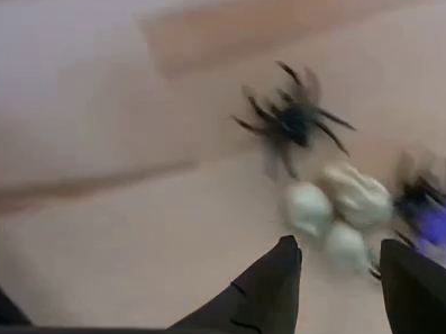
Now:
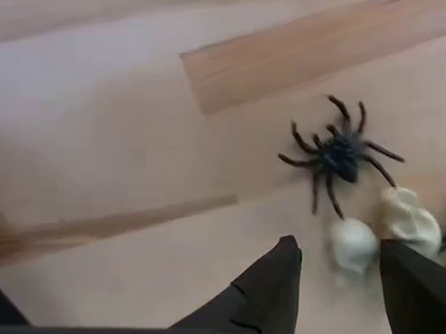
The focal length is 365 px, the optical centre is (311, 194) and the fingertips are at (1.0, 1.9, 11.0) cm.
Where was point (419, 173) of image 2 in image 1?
[368, 140]
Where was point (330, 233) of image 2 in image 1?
[285, 195]
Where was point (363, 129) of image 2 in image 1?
[315, 97]
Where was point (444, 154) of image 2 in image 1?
[390, 122]
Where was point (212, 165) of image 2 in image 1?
[172, 129]
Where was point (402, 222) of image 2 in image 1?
[355, 189]
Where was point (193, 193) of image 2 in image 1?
[154, 157]
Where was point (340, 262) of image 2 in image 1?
[294, 222]
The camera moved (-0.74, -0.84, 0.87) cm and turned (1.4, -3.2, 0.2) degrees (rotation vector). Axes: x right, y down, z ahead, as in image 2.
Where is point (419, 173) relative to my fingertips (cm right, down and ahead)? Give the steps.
Same point in image 1: (368, 140)
Lens distortion: small
Without the rotation = (368, 140) rotated by (-1.4, 3.2, -0.2) degrees = (389, 148)
Disparity in x = 389 - 419 = -30 px
Pixels from centre = 389 - 311 = 78 px
Depth = (focal length * move right - pixels from centre * move ahead) / disparity = (365 * (-0.74) - 78 * 0.87) / (-30) = (-270.1 - 67.86) / (-30) = -337.96 / (-30) = 11.3 cm
Right of the camera = (x - centre x) * depth / focal length = (419 - 311) * 11.3 / 365 = 3.3 cm
Down from the camera = (y - centre y) * depth / focal length = (173 - 194) * 11.3 / 365 = -0.7 cm
Offset = (right, down, depth) - fingertips = (3.3, -0.7, 11.3) - (1.0, 1.9, 11.0) = (2.3, -2.6, 0.3) cm
Would the fingertips close on that exact spot? no
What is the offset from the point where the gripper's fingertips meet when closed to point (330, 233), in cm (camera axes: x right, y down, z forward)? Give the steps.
Same point in image 1: (285, 195)
Lens distortion: small
Without the rotation = (285, 195) rotated by (-1.4, 3.2, -0.2) degrees = (305, 204)
Disparity in y = 204 - 233 = -29 px
Pixels from centre = 204 - 194 = 10 px
Depth = (focal length * move down - pixels from centre * move ahead) / disparity = (365 * (-0.84) - 10 * 0.87) / (-29) = (-306.6 - 8.7) / (-29) = -315.3 / (-29) = 10.9 cm
Right of the camera = (x - centre x) * depth / focal length = (330 - 311) * 10.9 / 365 = 0.6 cm
Down from the camera = (y - centre y) * depth / focal length = (233 - 194) * 10.9 / 365 = 1.2 cm
Offset = (right, down, depth) - fingertips = (0.6, 1.2, 10.9) - (1.0, 1.9, 11.0) = (-0.4, -0.7, -0.1) cm
Would the fingertips close on that exact spot? yes
